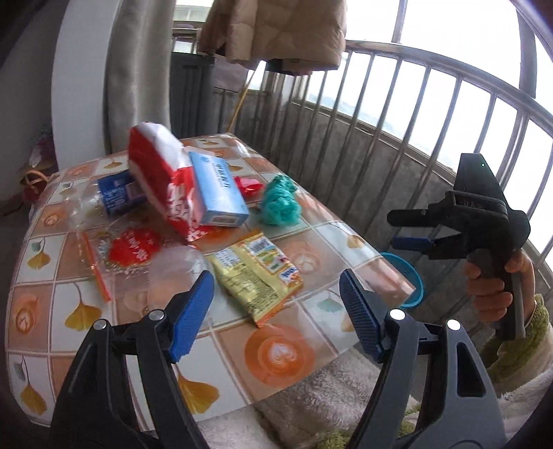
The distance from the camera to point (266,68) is 90.7 cm.
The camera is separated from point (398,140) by 79.0 cm.
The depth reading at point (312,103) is 118.3 cm.
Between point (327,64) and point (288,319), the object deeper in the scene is point (327,64).
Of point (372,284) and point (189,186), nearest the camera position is point (189,186).
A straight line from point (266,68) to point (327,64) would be 36.6 cm long.
